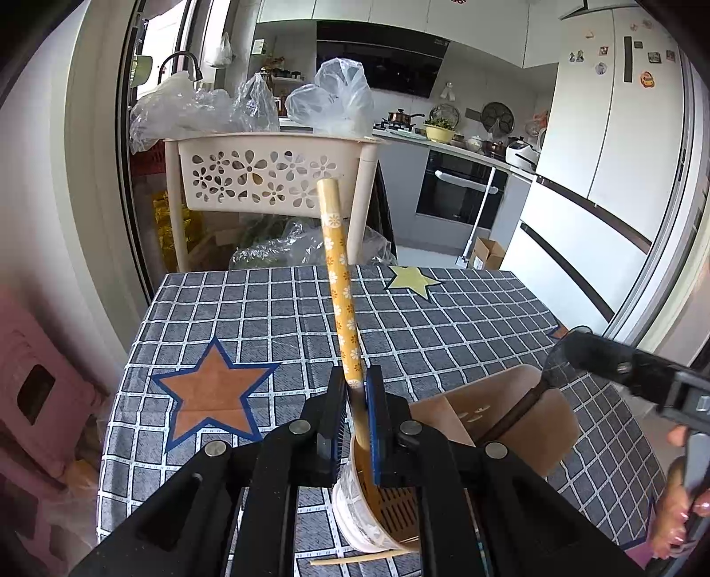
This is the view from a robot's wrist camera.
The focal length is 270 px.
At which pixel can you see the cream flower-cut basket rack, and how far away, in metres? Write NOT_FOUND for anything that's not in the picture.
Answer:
(266, 178), 0.397m
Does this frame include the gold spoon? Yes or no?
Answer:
No
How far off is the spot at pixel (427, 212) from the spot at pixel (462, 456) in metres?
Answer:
Somewhere around 1.835m.
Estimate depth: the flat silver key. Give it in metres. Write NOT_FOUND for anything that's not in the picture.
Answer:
NOT_FOUND
